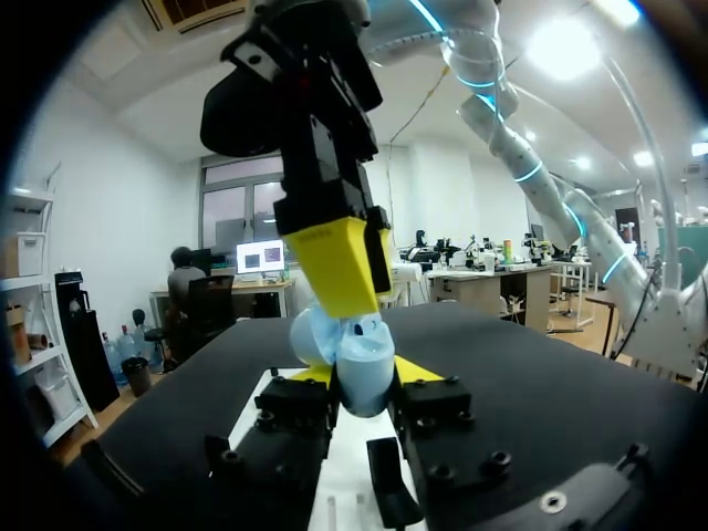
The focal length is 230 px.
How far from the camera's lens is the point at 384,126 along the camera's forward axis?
2.39 m

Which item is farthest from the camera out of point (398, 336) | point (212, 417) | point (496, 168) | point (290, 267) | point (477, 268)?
point (496, 168)

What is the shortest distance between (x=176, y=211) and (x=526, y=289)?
3.98 metres

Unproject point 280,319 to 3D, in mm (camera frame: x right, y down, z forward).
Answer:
(-249, 145, 649)

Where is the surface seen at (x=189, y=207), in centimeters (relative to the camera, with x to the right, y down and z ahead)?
(-244.1, -87.9, 249.5)

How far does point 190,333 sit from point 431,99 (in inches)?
117.15

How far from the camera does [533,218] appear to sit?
119.97 inches

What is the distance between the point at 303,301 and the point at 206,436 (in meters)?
2.63

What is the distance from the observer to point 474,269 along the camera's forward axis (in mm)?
1648

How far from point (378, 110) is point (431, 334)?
243.3cm

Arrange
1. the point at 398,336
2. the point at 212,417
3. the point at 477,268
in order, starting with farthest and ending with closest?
the point at 477,268
the point at 398,336
the point at 212,417

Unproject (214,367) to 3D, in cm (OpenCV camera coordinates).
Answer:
(-25.3, 16.4, 30.7)

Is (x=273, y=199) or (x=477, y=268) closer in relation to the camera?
(x=477, y=268)

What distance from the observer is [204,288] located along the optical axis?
4.505 ft

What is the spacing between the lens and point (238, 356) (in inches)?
14.21

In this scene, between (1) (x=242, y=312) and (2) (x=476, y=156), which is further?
(2) (x=476, y=156)

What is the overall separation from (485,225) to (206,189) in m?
3.98

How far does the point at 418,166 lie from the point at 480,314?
2.62 m

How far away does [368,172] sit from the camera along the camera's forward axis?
9.156ft

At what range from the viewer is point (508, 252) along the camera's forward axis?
154.8cm

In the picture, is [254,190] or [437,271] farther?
[254,190]

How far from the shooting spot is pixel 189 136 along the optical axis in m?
1.78

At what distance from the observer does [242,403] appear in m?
0.22
